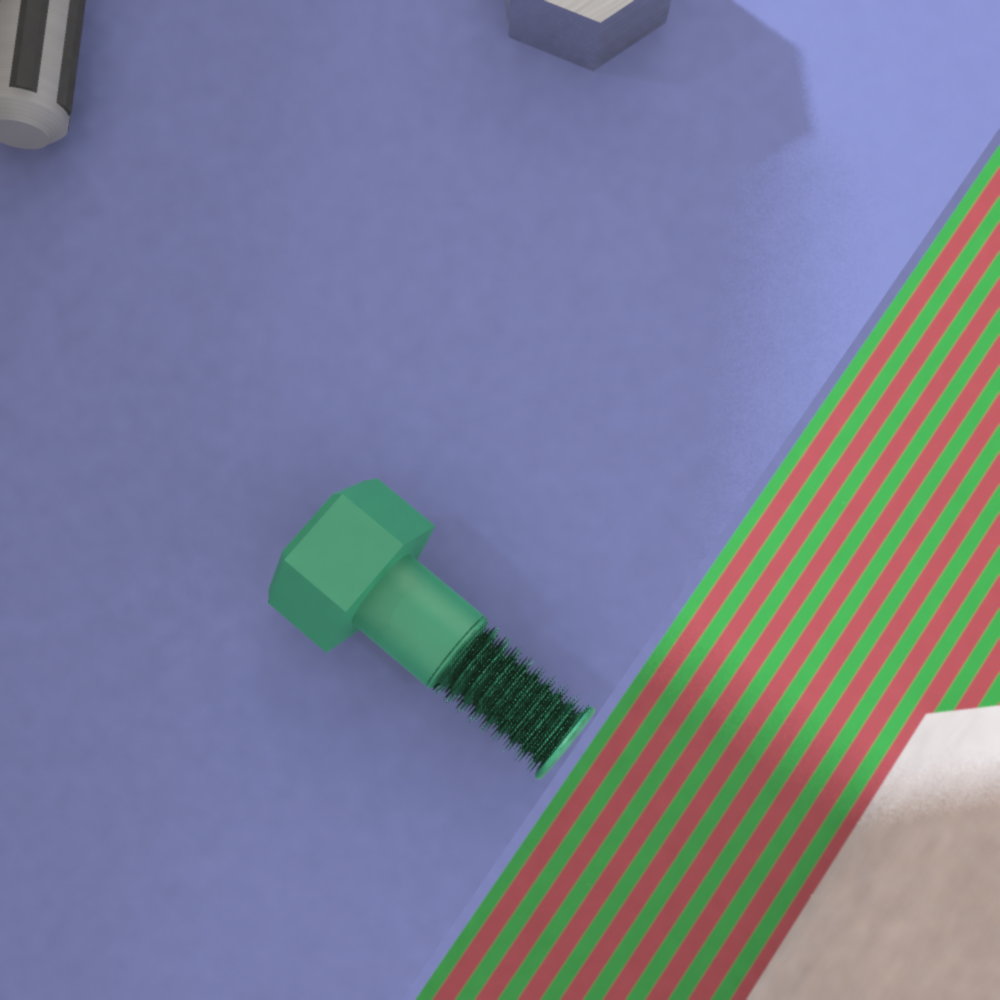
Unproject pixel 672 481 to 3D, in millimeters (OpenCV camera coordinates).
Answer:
(32, -3, 231)

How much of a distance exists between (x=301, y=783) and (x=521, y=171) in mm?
124

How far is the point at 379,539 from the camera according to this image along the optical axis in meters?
0.203

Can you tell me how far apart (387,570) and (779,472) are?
2.378ft

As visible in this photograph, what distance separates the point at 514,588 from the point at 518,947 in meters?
0.663

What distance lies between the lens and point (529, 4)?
0.236m

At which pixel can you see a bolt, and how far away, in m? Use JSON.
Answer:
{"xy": [414, 617], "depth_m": 0.206}

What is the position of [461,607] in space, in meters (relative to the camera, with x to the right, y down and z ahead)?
(-0.006, 0.018, 0.209)

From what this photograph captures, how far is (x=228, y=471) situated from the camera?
0.759 ft

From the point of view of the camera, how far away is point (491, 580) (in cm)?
22.7

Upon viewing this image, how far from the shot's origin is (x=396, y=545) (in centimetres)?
20.3

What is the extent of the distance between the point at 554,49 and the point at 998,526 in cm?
73.8

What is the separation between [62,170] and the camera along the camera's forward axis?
0.244 meters

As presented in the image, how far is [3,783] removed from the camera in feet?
0.719

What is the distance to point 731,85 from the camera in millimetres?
249

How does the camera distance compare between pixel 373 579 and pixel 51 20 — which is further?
pixel 51 20

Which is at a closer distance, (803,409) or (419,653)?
(419,653)
